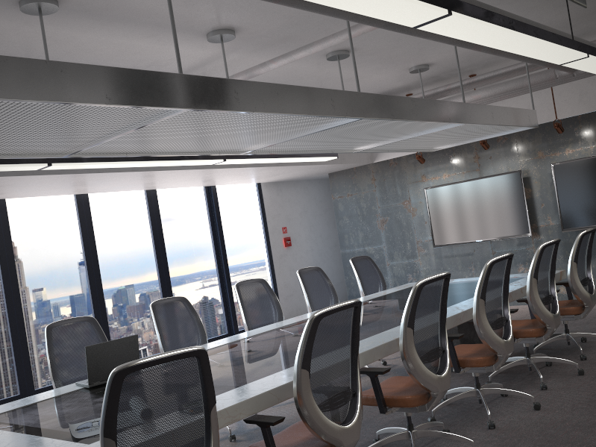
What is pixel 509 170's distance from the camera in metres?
9.54

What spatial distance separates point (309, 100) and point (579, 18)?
418 centimetres

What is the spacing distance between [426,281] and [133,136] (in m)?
2.06

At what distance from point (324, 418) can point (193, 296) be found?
24.4 ft

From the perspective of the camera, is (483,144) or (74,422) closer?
(74,422)

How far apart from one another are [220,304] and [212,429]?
8.15 meters

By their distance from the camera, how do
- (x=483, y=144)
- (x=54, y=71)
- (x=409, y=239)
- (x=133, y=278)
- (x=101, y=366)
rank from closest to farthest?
(x=54, y=71)
(x=101, y=366)
(x=483, y=144)
(x=133, y=278)
(x=409, y=239)

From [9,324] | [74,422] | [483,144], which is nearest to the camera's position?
[74,422]

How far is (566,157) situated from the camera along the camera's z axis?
898 centimetres

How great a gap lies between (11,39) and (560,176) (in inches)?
274

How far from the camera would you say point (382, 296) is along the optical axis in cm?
699

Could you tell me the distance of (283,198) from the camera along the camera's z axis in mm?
12130

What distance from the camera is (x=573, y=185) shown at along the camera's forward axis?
8.82 metres

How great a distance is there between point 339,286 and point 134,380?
10.5 meters

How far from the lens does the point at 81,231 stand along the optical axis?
919cm

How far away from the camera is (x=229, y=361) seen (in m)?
4.55

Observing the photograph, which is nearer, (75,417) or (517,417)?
(75,417)

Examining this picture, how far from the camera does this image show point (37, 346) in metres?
8.54

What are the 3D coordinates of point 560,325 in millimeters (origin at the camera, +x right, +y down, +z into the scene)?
(3079, 1199, 7653)

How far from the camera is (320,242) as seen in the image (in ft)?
41.7

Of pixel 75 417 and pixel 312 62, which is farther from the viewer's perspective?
pixel 312 62

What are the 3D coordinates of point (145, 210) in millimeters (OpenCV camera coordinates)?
(-2281, -201, 10015)

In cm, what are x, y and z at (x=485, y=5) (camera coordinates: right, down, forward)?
(129, -150, 452)
